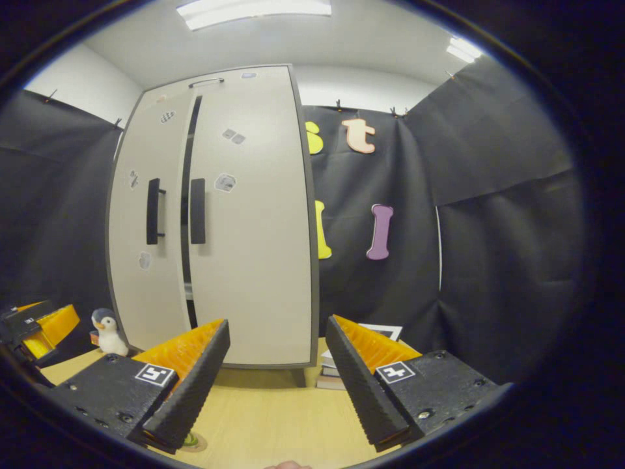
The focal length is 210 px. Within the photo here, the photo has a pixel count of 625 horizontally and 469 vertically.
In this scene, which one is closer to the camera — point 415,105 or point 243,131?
point 243,131

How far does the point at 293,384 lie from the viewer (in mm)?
445

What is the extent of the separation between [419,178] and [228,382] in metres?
1.30

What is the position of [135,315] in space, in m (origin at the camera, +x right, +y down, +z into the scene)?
(-0.424, 0.231, 0.335)

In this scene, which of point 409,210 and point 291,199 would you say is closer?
point 291,199

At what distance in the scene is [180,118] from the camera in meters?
0.37

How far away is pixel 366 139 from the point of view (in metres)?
1.03

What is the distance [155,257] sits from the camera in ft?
1.12

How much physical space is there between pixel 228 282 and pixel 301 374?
16.07 inches

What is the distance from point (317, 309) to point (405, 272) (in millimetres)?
756

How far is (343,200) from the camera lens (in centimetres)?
98.1

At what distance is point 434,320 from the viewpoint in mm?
967

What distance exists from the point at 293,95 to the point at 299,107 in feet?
0.18

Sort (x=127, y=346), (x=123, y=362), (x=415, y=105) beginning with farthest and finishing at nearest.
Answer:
(x=415, y=105) → (x=127, y=346) → (x=123, y=362)

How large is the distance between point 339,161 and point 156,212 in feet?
2.92

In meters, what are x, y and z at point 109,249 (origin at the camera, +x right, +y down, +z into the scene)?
(-0.520, 0.043, 0.347)

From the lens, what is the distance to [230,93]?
415mm

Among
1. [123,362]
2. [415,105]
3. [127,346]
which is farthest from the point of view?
[415,105]

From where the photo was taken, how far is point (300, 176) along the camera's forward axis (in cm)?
41.9

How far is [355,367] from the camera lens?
8.8 cm

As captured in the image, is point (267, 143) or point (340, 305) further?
point (340, 305)

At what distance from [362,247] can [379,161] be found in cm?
52.8

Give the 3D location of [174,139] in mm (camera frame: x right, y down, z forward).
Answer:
(-308, -262, 361)
